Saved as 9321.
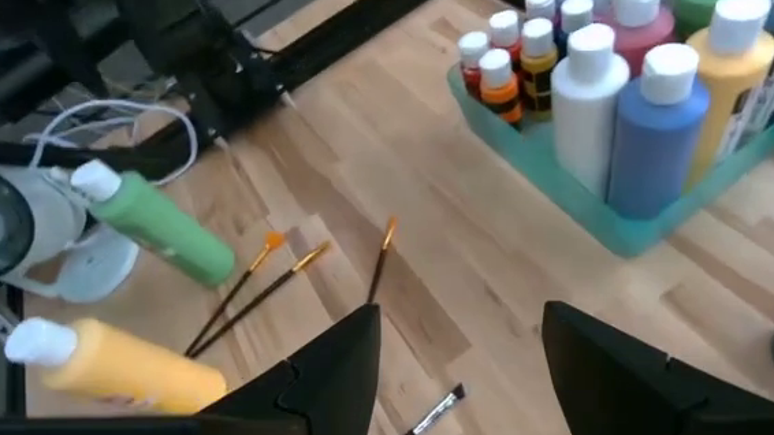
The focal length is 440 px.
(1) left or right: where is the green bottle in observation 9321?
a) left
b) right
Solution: a) left
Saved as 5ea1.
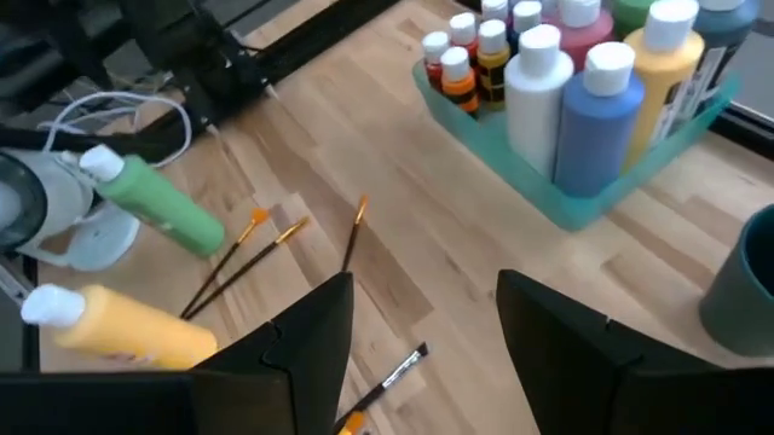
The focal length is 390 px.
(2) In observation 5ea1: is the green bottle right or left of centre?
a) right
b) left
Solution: b) left
